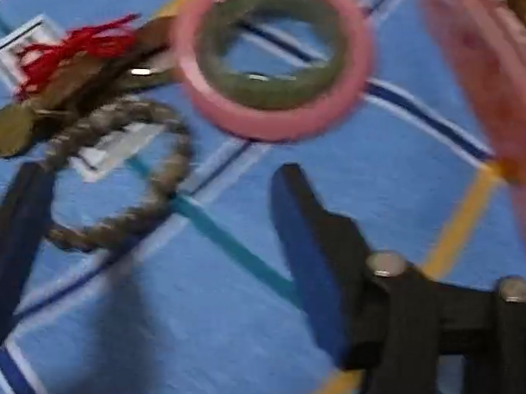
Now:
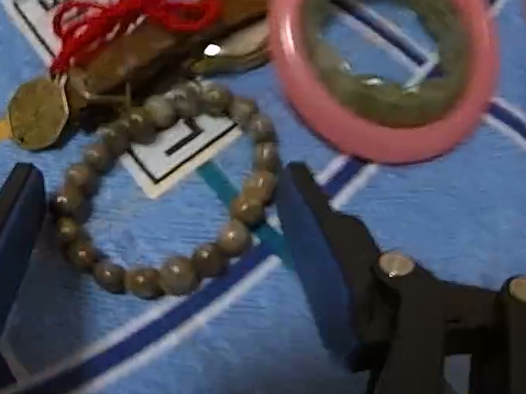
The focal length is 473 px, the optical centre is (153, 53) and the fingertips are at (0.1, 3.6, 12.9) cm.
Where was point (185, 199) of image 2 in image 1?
[116, 181]
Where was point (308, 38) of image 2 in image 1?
[205, 51]
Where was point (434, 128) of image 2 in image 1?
[312, 109]
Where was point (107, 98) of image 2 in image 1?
[55, 113]
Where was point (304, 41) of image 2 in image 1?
[201, 54]
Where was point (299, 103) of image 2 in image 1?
[201, 102]
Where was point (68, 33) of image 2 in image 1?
[27, 68]
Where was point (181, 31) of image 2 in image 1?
[107, 58]
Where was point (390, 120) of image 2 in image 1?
[272, 106]
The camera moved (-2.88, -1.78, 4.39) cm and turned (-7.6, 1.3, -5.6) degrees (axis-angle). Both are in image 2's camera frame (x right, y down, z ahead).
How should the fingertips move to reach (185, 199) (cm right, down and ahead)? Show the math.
Same point in image 1: (116, 181)
Lens distortion: small
Corrected for the turn = (116, 181) rotated by (7.6, -1.3, 5.6) degrees = (97, 111)
Parallax in x = 97 - 185 = -88 px
Pixels from centre = 97 - 153 = -56 px
Depth = (focal length * move right - pixels from centre * move ahead) / parallax = (473 * (-2.88) - (-56) * 4.39) / (-88) = (-1362.24 - (-245.84)) / (-88) = -1116.4 / (-88) = 12.7 cm
Right of the camera = (x - centre x) * depth / focal length = (185 - 153) * 12.7 / 473 = 0.9 cm
Down from the camera = (y - centre y) * depth / focal length = (199 - 53) * 12.7 / 473 = 3.9 cm
Offset = (right, down, depth) - fingertips = (0.9, 3.9, 12.7) - (0.1, 3.6, 12.9) = (0.8, 0.3, -0.2) cm
Between the fingers? yes
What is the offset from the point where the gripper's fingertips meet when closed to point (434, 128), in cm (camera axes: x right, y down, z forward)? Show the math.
Same point in image 1: (312, 109)
Lens distortion: too large to triangulate
Depth ~ 11.5 cm
Right of the camera ~ 7.9 cm
Down from the camera ~ 2.1 cm
Offset = (right, down, depth) - fingertips = (7.9, 2.1, 11.5) - (0.1, 3.6, 12.9) = (7.8, -1.5, -1.4) cm
Between the fingers? no
